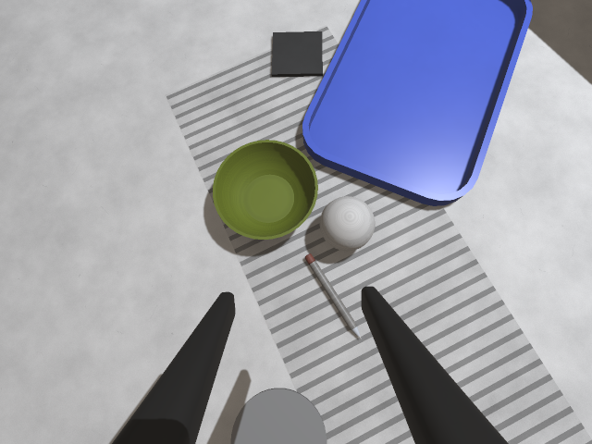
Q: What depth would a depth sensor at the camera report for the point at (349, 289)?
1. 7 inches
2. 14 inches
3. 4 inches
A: 2. 14 inches
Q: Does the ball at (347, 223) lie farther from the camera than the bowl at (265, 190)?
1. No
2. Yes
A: 1. No
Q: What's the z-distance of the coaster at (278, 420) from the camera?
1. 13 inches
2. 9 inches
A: 1. 13 inches
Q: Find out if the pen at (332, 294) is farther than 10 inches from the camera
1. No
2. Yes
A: 2. Yes
